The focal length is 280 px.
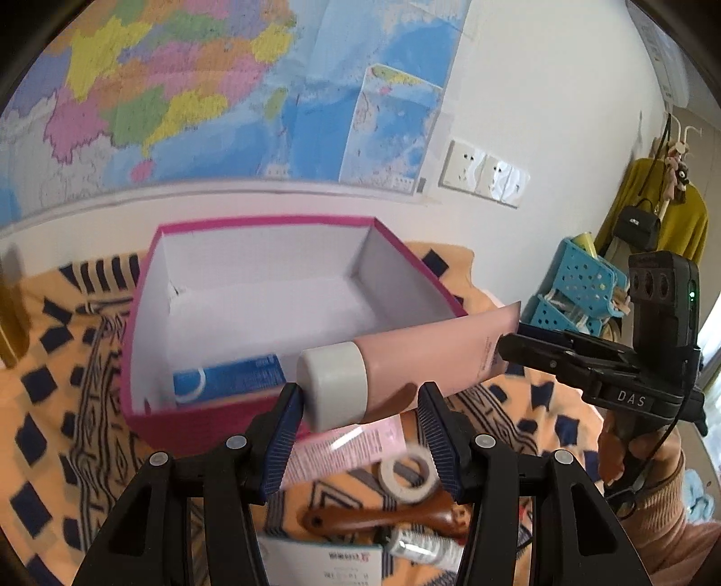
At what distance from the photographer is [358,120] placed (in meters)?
0.31

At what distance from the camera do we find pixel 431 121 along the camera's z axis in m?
0.34

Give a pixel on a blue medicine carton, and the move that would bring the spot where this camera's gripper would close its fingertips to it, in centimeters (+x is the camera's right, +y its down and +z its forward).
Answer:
(225,380), offset (-12.3, 2.3, 9.6)

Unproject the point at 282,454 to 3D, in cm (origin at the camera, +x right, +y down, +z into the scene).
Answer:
(-2.7, 4.7, 8.4)

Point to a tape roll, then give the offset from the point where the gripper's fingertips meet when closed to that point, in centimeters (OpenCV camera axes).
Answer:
[409, 471], offset (4.5, 11.1, 10.2)

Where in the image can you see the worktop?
(68, 405)

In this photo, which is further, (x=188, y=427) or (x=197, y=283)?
(x=197, y=283)

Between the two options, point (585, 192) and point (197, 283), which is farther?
point (585, 192)

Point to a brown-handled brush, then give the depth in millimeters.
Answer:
(383, 517), 182 millimeters

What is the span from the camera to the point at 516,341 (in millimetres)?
158

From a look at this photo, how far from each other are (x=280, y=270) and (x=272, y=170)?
14.0 centimetres

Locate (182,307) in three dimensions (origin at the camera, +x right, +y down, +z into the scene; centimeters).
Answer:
(-23.1, -1.3, 30.3)

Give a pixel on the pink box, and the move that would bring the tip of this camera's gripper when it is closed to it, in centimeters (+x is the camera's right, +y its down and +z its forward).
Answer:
(216,417), offset (-8.4, 2.3, 0.7)

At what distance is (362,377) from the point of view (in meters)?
0.12

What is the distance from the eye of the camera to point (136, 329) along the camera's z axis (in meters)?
0.16

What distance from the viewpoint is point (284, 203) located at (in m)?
0.35

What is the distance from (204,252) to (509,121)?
0.56m

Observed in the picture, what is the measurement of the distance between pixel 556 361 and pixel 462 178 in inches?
15.76

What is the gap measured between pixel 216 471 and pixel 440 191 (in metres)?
0.49

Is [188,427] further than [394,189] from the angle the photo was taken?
No

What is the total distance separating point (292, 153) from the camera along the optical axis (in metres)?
0.31

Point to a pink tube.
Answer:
[406,364]

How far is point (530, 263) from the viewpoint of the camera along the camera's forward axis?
701 millimetres
